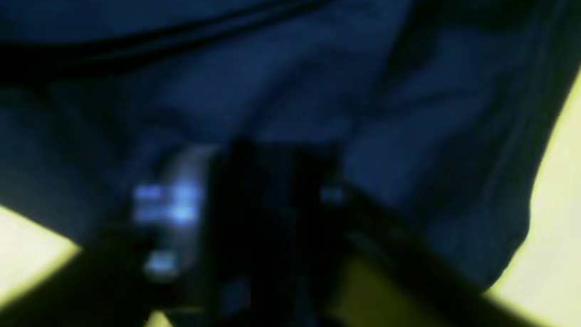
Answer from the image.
I need the actual distance from point [555, 217] to point [200, 65], not the on-screen one.
Options: 3.5 inches | 23.6 inches | 12.6 inches | 6.7 inches
=> 6.7 inches
distance camera point [337, 84]
Options: 5.4 inches | 10.6 inches
=> 5.4 inches
Please tell me the depth of point [84, 111] as seen from the camera.
Options: 3.0 inches | 4.9 inches | 8.0 inches | 13.1 inches
=> 4.9 inches
Give me the depth of point [555, 217].
Options: 13.3 inches | 2.2 inches | 7.4 inches | 4.1 inches
=> 7.4 inches
Please determine how far apart point [337, 84] and point [84, 111] are.
Options: 6.1 inches | 3.4 inches
=> 3.4 inches
Compare the depth of point [571, 139] and point [200, 65]; which is closer to the camera?
Options: point [571, 139] | point [200, 65]
=> point [200, 65]
Is point [425, 110] less than 10 inches away from where the picture was taken?
Options: No | Yes
=> Yes
Depth of point [573, 191] from the viewer?
Options: 3.4 inches | 16.0 inches | 7.3 inches | 1.5 inches
=> 7.3 inches
